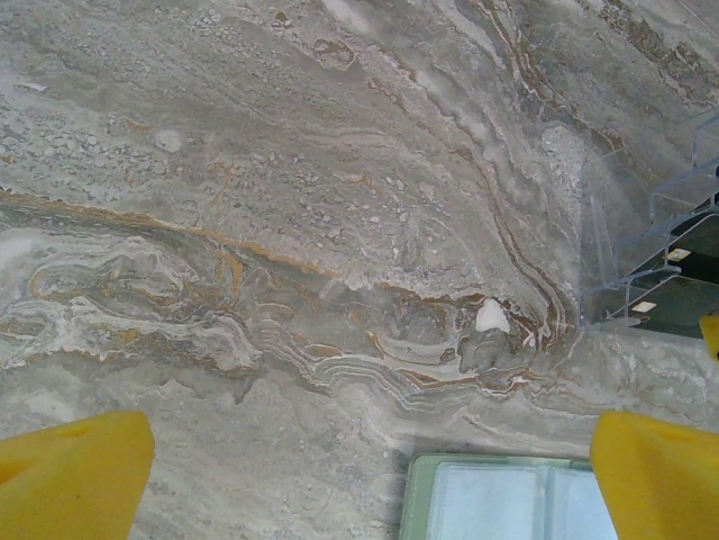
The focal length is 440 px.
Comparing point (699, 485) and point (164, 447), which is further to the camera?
point (164, 447)

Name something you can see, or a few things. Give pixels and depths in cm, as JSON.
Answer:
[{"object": "stand", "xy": [674, 259], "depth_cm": 22.0}]

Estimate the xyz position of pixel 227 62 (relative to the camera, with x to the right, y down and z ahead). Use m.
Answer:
(-0.064, -0.097, 0.204)

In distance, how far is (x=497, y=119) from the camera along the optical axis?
0.255 meters

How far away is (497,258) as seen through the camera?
0.243 m

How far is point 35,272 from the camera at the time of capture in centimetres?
16.8

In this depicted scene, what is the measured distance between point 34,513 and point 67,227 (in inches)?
5.56

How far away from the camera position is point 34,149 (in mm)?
173

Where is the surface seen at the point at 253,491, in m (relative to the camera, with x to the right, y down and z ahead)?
(-0.047, 0.093, 0.185)

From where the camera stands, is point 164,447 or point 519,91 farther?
point 519,91

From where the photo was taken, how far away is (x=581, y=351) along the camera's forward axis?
10.03 inches

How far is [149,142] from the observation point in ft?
0.618

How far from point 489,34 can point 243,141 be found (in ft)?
0.541

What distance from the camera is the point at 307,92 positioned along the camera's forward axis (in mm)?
217

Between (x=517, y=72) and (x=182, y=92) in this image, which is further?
(x=517, y=72)

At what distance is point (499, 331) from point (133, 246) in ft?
0.598

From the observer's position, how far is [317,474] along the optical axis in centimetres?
19.5

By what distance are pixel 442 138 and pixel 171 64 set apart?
0.138 m
